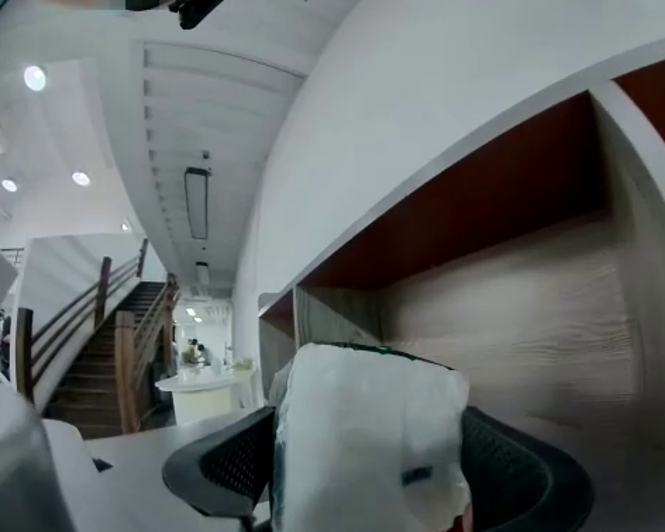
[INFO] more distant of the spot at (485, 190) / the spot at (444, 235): The spot at (444, 235)
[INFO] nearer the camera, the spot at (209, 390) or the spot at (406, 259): The spot at (406, 259)
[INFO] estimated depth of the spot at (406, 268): 24 cm
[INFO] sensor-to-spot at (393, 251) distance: 20 cm
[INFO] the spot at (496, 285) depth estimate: 17 cm
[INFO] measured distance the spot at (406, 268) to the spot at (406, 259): 3 cm
